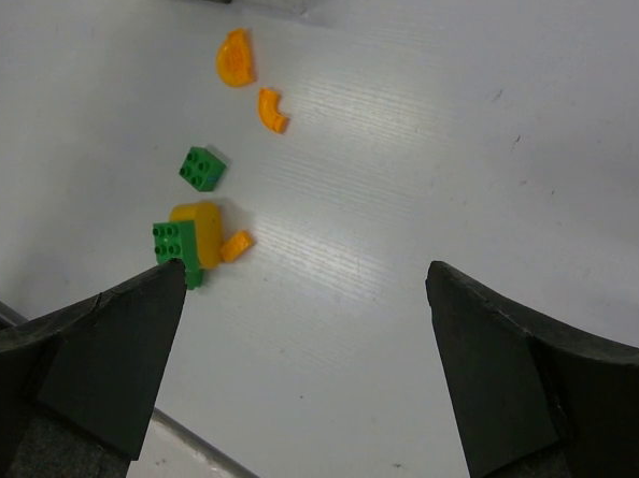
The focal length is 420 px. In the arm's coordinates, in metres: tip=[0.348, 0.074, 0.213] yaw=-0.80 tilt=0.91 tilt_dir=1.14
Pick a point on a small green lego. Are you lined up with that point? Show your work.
Small green lego: at (201, 169)
Where the gripper would land if it went straight down: (424, 230)
Error right in the image ≈ -0.202 m
Error up in the image ≈ 0.053 m
Image right, in the arm's axes = (cos(yaw), sin(yaw)) = (cos(-0.80), sin(-0.80)) = (0.697, -0.717)
Image up, in the arm's axes = (-sin(yaw), cos(yaw)) = (0.717, 0.697)
Move = error right × image right + error up × image up = -0.202 × (0.697, -0.717) + 0.053 × (0.717, 0.697) = (-0.103, 0.182) m
Goal = tip + move = (0.348, 0.074) + (-0.103, 0.182) = (0.245, 0.256) m
Length of the move = √((-0.103)² + 0.182²) = 0.209 m
Lined up (within 0.02 m)? 0.209 ≥ 0.02, so no
